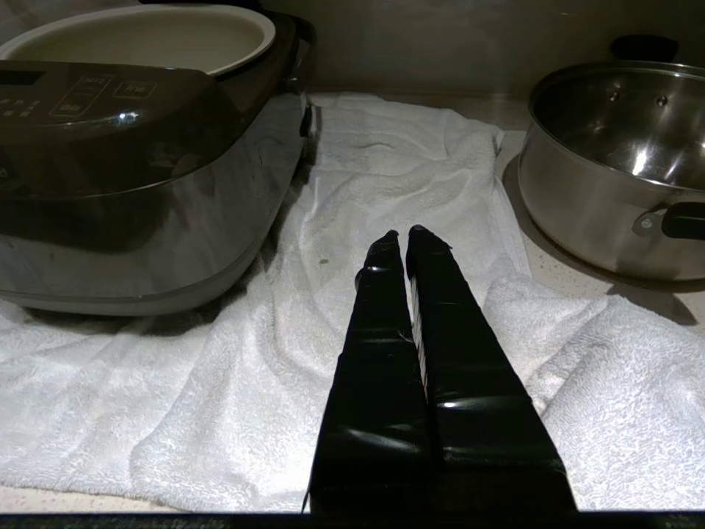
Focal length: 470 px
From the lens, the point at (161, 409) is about 13in away.
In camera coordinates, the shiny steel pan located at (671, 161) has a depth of 19in.
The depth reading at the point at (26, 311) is 16in.
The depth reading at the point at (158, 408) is 13in.
